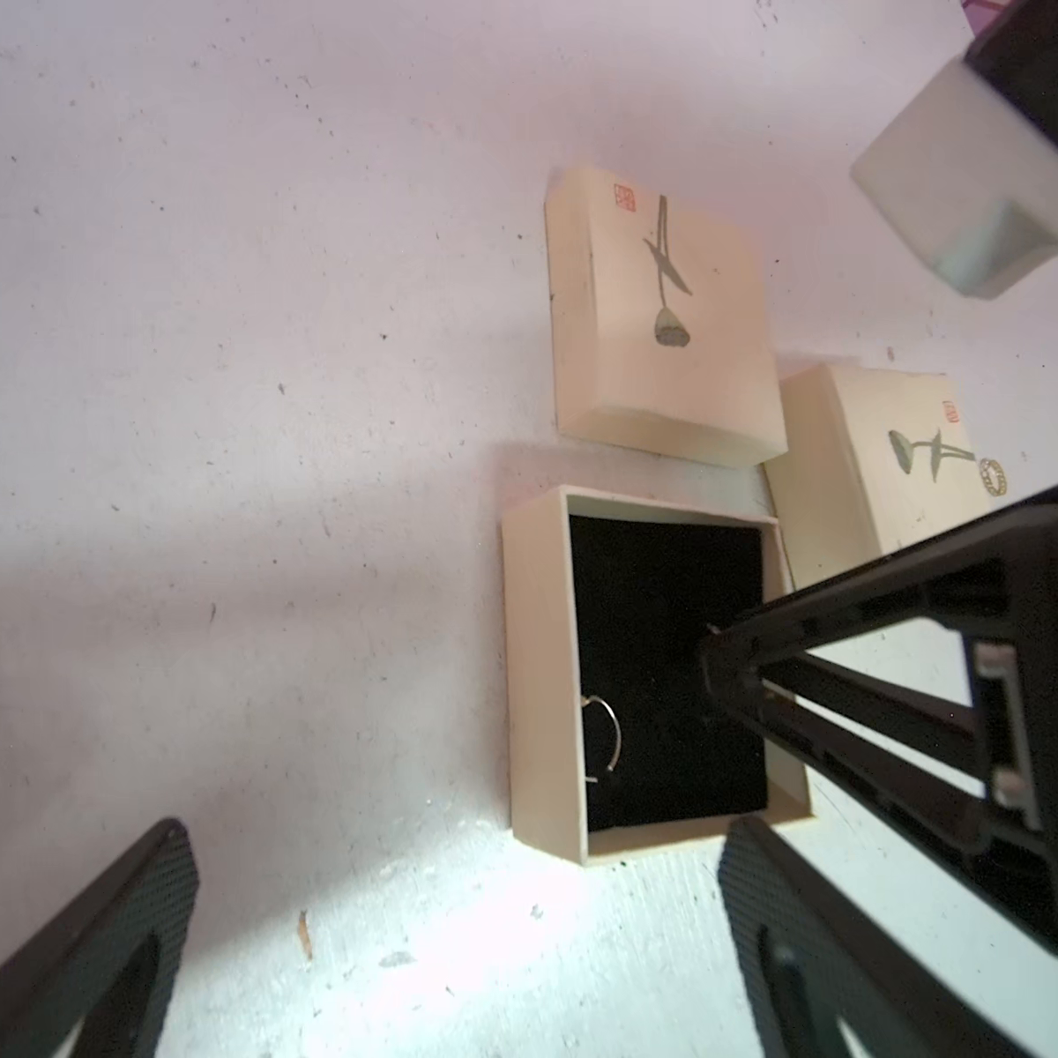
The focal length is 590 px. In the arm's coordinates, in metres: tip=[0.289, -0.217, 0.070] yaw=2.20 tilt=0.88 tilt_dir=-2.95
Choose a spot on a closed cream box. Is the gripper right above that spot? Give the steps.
Closed cream box: at (890, 460)
Going straight down, the gripper lands at: (348, 809)
Gap right in the picture ≈ 0.188 m
Gap up in the picture ≈ 0.104 m
Picture right, in the arm's axes = (cos(yaw), sin(yaw)) = (cos(2.20), sin(2.20)) = (-0.589, 0.808)
Picture up, in the arm's axes = (-sin(yaw), cos(yaw)) = (-0.808, -0.589)
Move = gap right · picture right + gap up · picture up = 0.188 · (-0.589, 0.808) + 0.104 · (-0.808, -0.589) = (-0.195, 0.091) m
Goal = tip + move = (0.289, -0.217) + (-0.195, 0.091) = (0.094, -0.126) m
Length of the move = √((-0.195)² + 0.091²) = 0.215 m
Lined up (within 0.02 m)? 0.215 ≥ 0.02, so no
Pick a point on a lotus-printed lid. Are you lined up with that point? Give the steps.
Lotus-printed lid: at (659, 318)
Going straight down, the gripper lands at: (348, 809)
Gap right in the picture ≈ 0.094 m
Gap up in the picture ≈ 0.142 m
Picture right, in the arm's axes = (cos(yaw), sin(yaw)) = (cos(2.20), sin(2.20)) = (-0.589, 0.808)
Picture up, in the arm's axes = (-sin(yaw), cos(yaw)) = (-0.808, -0.589)
Move = gap right · picture right + gap up · picture up = 0.094 · (-0.589, 0.808) + 0.142 · (-0.808, -0.589) = (-0.170, -0.008) m
Goal = tip + move = (0.289, -0.217) + (-0.170, -0.008) = (0.119, -0.225) m
Length of the move = √((-0.170)² + (-0.008)²) = 0.170 m
Lined up (within 0.02 m)? 0.170 ≥ 0.02, so no
